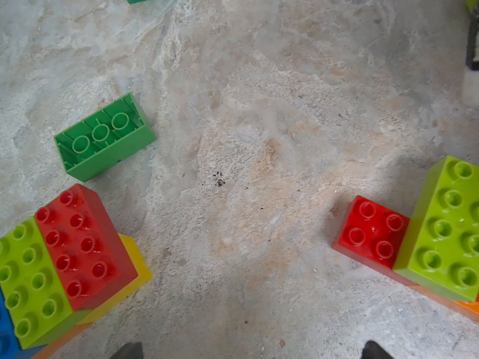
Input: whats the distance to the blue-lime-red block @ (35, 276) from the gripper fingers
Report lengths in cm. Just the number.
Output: 12.7
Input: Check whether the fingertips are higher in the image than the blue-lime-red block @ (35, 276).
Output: no
